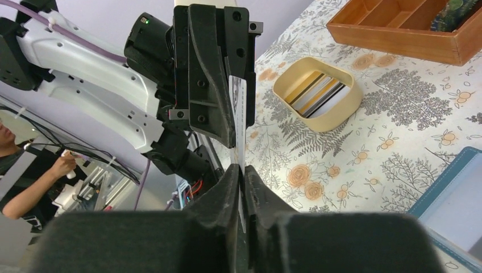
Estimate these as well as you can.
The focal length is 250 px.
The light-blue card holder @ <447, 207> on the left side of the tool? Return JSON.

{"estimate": false}

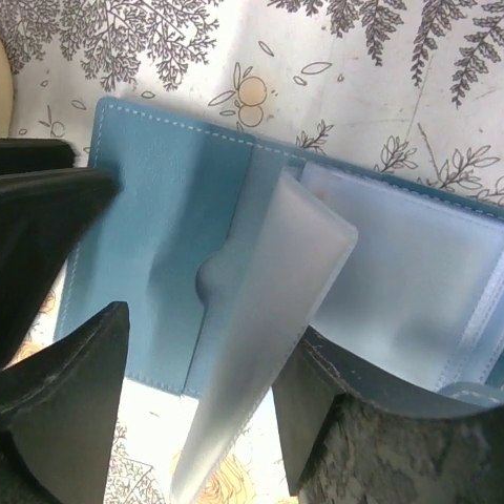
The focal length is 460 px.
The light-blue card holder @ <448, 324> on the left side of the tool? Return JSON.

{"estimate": false}

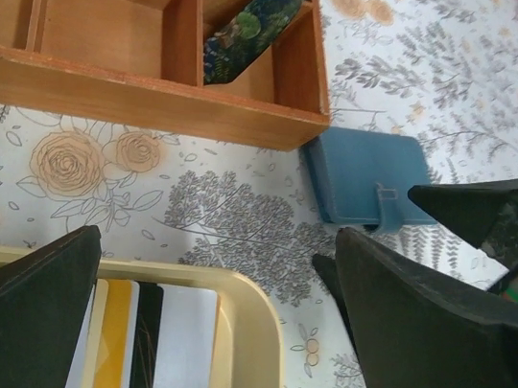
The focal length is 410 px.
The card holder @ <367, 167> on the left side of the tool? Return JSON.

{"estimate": false}

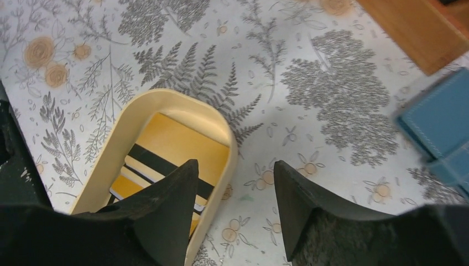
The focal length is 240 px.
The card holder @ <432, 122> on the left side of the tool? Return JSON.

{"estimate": false}

